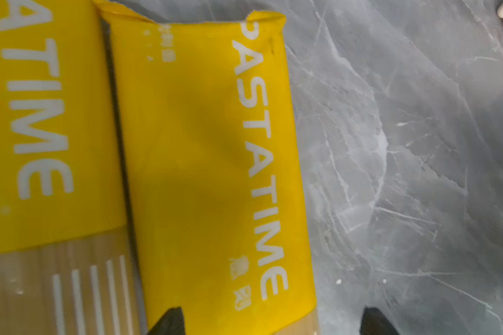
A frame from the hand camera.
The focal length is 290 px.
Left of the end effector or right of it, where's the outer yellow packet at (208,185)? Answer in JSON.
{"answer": "left"}
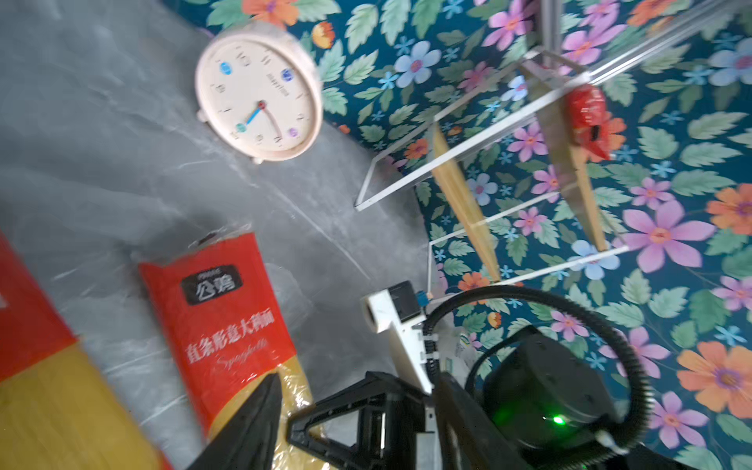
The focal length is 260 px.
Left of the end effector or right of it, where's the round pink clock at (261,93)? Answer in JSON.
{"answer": "left"}
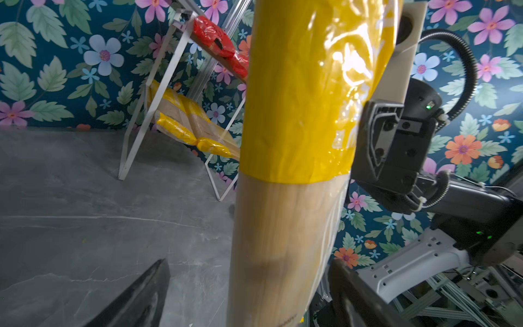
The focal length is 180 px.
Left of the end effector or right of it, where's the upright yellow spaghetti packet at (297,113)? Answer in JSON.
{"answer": "right"}
